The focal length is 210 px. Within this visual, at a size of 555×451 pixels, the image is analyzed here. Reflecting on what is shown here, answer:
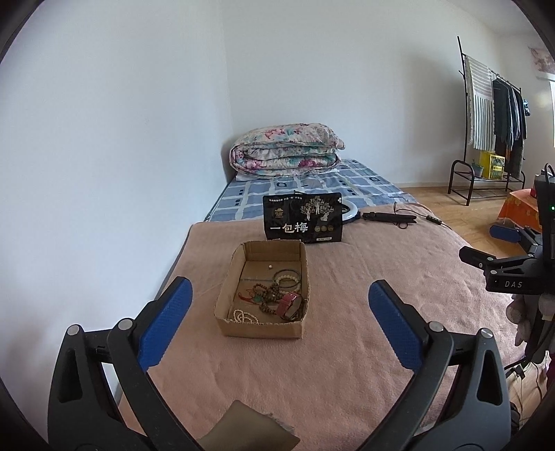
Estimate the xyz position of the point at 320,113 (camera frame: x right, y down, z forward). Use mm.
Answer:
(360, -887, 1635)

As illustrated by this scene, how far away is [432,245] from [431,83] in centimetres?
200.2

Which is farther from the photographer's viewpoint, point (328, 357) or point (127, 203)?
point (127, 203)

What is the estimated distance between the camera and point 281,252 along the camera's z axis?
567 millimetres

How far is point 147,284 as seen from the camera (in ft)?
1.482

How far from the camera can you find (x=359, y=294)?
43.7 centimetres

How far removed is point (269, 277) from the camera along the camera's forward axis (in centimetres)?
51.8

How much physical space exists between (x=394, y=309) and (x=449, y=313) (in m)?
0.437

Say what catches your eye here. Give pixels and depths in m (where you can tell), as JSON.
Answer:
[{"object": "black pouch", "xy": [302, 218], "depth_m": 0.631}, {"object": "shallow cardboard box", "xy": [227, 295], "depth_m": 0.434}, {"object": "folded floral quilt", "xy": [286, 150], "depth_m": 1.310}, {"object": "clothes rack", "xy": [493, 128]}]

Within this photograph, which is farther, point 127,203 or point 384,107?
point 384,107

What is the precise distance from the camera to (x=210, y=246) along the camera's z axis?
0.671 meters

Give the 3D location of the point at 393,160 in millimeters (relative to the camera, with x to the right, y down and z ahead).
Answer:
(1118, -563, 1807)

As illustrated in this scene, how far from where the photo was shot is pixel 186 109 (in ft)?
2.393

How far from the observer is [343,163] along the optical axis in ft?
5.399

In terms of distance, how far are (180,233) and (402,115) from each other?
80.87 inches

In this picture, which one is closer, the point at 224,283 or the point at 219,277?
the point at 224,283

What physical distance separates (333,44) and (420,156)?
1.375 meters

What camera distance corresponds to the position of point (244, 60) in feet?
4.630
